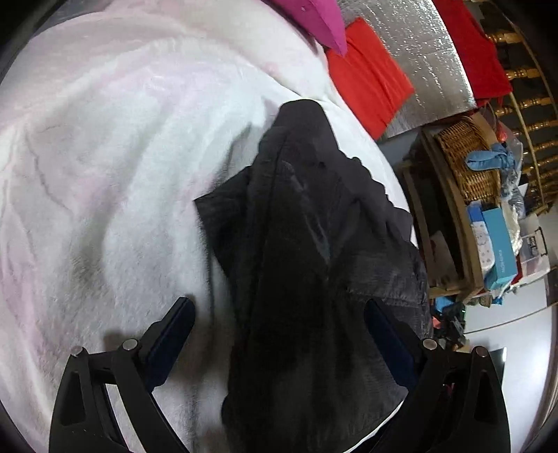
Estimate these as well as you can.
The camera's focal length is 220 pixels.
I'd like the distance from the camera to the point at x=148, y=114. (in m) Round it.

The camera is 0.11m from the point at x=148, y=114.

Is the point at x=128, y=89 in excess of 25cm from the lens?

nope

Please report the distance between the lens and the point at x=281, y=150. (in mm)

That's 140mm.

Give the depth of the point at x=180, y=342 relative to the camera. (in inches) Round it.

Around 3in.

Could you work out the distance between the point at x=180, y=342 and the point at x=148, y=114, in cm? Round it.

Somewhere around 15cm.

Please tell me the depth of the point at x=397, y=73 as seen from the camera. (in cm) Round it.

It's 55cm away.

